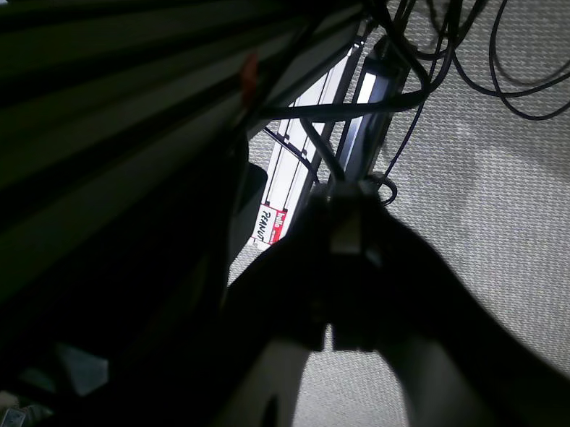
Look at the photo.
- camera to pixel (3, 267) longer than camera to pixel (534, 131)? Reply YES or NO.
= NO
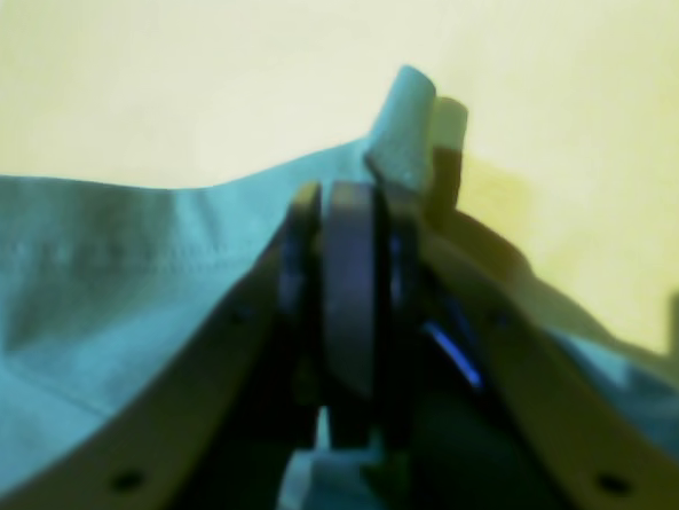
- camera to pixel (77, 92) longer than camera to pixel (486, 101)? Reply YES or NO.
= YES
